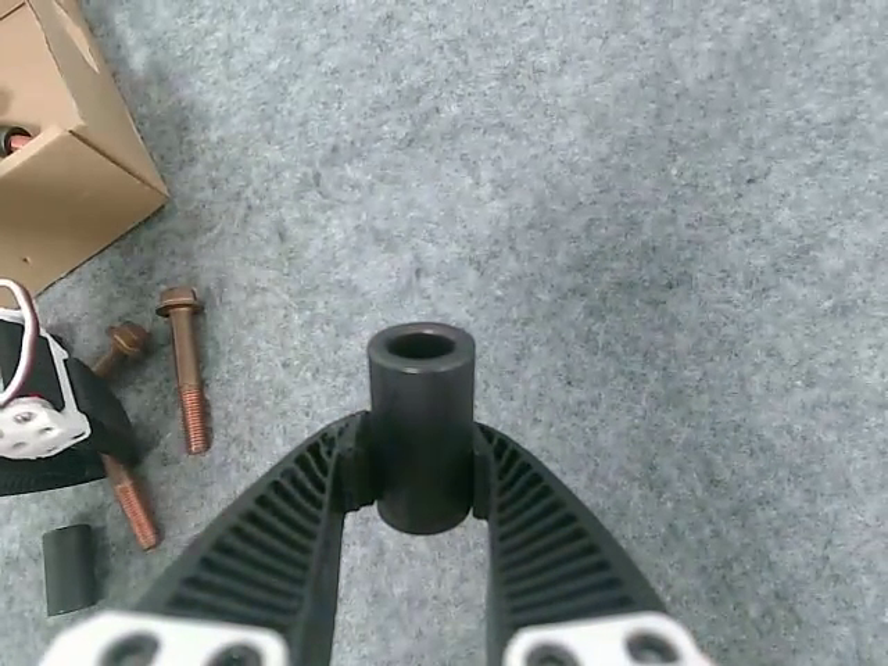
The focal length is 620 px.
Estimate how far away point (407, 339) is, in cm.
12.7
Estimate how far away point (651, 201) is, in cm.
26.6
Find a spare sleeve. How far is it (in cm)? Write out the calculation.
Pixel: (70, 566)
Edge pixels: (66, 527), (74, 611)
Size in pixels = sqrt((74 - 66)^2 + (611 - 527)^2) = 84 px
True size: about 3.4 cm
Depth = focal length * true size / size in pixels = 620 * 3.4 / 84 = 25.1 cm
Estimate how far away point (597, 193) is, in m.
0.271
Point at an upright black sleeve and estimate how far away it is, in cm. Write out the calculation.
Pixel: (419, 418)
Edge pixels: (421, 322), (421, 534)
Size in pixels = 534 - 322 = 212 px
True size: about 4.3 cm
Depth = focal length * true size / size in pixels = 620 * 4.3 / 212 = 12.6 cm
